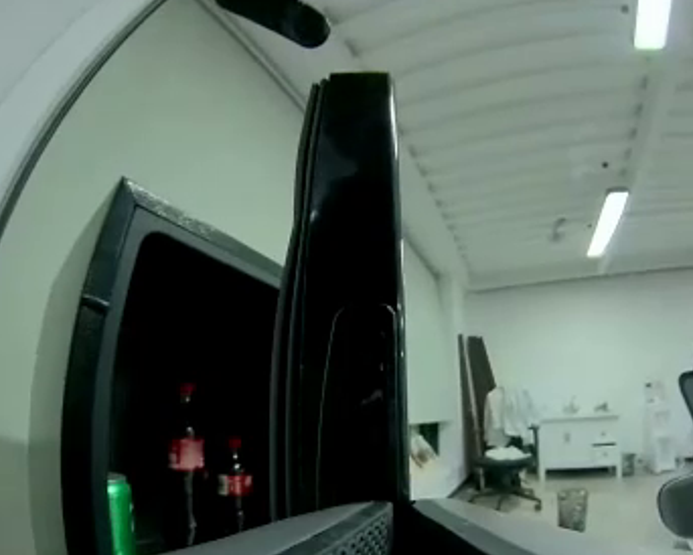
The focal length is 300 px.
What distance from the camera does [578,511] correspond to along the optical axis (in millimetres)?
1263

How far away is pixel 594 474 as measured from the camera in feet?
7.73

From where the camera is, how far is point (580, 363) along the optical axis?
316.8 centimetres

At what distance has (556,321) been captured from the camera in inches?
141.83

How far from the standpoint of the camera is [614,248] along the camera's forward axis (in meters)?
3.17

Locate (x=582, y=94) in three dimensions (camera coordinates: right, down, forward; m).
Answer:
(1.583, -1.418, 1.740)

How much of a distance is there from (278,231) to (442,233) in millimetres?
2402

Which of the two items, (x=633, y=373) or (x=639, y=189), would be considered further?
(x=633, y=373)

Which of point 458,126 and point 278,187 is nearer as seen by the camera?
point 278,187

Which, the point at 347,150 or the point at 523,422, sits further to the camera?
the point at 523,422

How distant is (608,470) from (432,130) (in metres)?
4.08

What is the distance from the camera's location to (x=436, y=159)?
2615 mm

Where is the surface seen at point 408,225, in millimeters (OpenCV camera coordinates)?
(587, -513, 2982)

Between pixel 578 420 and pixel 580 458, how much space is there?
0.47m

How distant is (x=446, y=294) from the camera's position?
3663 millimetres

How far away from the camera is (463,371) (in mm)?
3258

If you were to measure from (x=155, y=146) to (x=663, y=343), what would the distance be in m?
5.10
